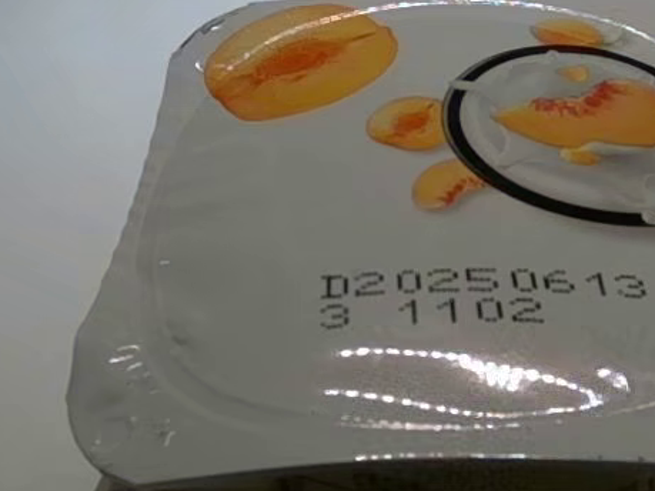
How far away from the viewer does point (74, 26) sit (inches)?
Roughly 10.9 in.
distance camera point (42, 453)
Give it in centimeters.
15.4 cm, roughly.
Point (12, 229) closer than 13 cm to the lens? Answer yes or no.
No.
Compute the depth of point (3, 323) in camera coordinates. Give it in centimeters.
Roughly 18.0 cm from the viewpoint.
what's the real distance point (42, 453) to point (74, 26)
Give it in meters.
About 0.160 m, straight-line.
